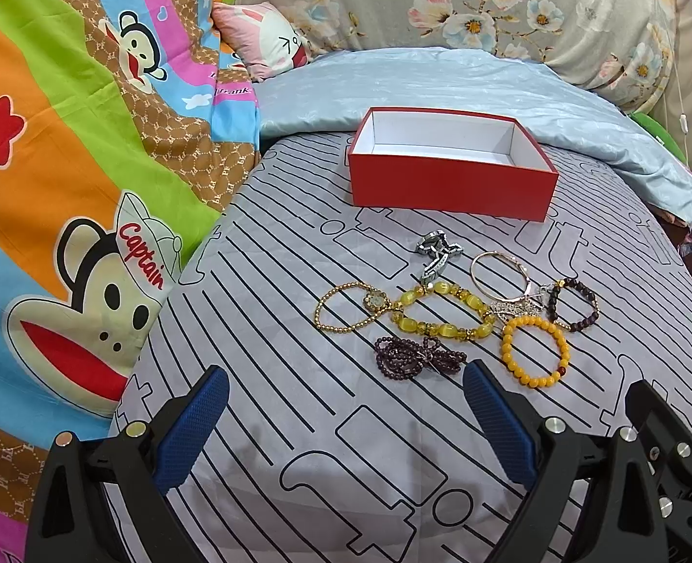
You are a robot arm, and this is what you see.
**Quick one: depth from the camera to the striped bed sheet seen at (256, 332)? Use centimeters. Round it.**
Close to 24 centimeters.

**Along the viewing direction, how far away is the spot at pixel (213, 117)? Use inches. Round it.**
I'd say 19 inches.

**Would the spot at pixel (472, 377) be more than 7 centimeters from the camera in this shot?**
Yes.

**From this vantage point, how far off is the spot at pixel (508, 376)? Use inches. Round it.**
Around 7 inches.

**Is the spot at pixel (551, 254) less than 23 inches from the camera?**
Yes.

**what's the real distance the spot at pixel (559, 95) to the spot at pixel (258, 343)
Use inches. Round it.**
41 inches

